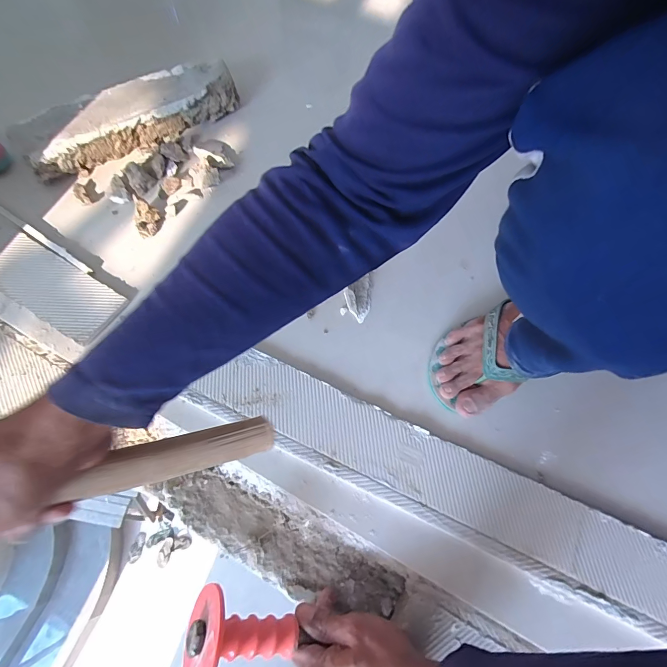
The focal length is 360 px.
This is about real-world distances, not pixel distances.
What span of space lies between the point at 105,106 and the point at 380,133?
0.58 meters

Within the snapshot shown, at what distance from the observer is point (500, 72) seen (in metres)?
0.16

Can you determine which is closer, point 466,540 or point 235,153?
point 466,540

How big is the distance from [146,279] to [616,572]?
0.68 meters

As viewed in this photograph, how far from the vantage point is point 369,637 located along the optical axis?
12.90 inches

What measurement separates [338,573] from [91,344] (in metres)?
0.42

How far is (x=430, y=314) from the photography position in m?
0.59

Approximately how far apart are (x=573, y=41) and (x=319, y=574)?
52.1cm

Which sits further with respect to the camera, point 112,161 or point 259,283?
point 112,161

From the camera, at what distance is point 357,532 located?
15.57 inches

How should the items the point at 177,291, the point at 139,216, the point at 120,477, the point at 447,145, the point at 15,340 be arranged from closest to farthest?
the point at 447,145 < the point at 177,291 < the point at 120,477 < the point at 15,340 < the point at 139,216

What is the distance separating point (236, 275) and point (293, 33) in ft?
3.05

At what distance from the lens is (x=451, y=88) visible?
0.17 metres

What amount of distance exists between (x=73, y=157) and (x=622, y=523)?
0.88m

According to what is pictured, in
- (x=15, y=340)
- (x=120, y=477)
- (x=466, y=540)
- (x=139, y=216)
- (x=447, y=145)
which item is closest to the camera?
(x=447, y=145)

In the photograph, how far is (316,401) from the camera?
444mm

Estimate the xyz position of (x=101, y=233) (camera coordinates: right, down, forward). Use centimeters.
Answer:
(-34.9, -15.2, 54.1)

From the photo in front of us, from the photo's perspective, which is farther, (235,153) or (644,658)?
(235,153)

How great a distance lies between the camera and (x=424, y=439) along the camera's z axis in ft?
1.41

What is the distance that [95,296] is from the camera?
48.9 centimetres

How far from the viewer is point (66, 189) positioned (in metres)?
0.59

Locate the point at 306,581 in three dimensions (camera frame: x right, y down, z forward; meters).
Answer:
(-0.032, 0.300, 0.433)

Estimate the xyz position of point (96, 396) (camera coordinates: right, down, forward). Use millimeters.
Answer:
(-143, 38, 216)
